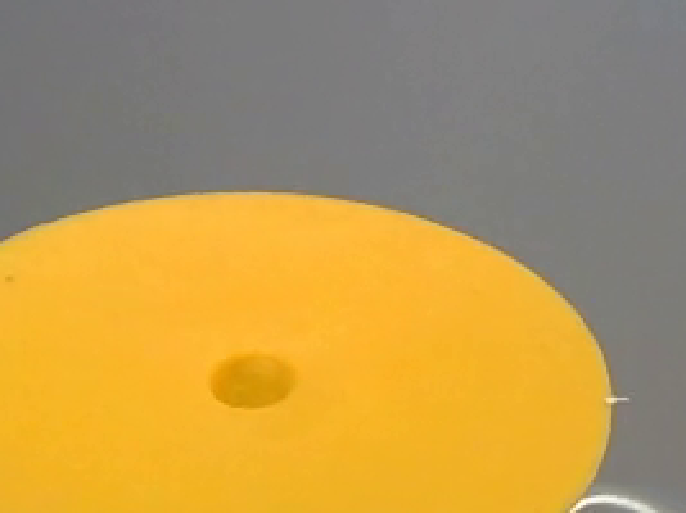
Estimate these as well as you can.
The distance from the camera to pixel (422, 262) is 11.8 centimetres.
Looking at pixel (8, 224) and pixel (463, 3), the camera sits closer to pixel (463, 3).
The depth of pixel (32, 26) is 68.4 centimetres.
The segment joining pixel (8, 224) and pixel (32, 26) has a length of 16.6 centimetres.
Pixel (566, 91) is at a depth of 70.2 centimetres.
Measured from the camera, pixel (502, 47) is 68.6 centimetres away.
Pixel (466, 157) has a depth from the camera of 73.3 centimetres.
